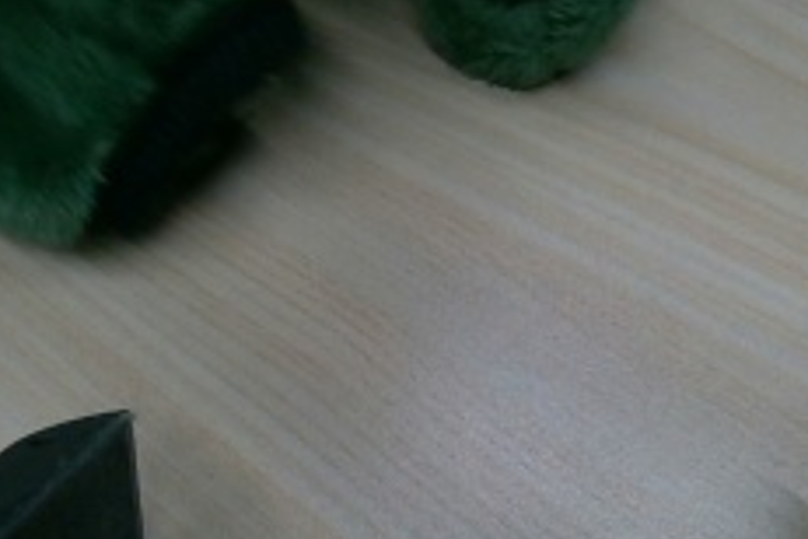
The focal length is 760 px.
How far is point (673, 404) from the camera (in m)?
0.11
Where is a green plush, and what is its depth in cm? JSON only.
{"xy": [50, 82], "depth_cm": 11.7}
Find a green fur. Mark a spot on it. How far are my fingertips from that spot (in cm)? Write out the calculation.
Where the fingertips would meet: pixel (482, 429), depth ≈ 11.2 cm
Green fur: pixel (519, 26), depth ≈ 13.1 cm
Ahead = object depth − fingertip depth = 13.1 − 11.2 = 1.9 cm
Right of the fingertips ≈ 0.8 cm
Down from the fingertips ≈ -6.9 cm
Straight-line distance = √(ahead² + right² + down²) = √(1.9² + 0.8² + (-6.9)²) = 7.2 cm
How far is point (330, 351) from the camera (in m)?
0.11
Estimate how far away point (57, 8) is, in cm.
11.2
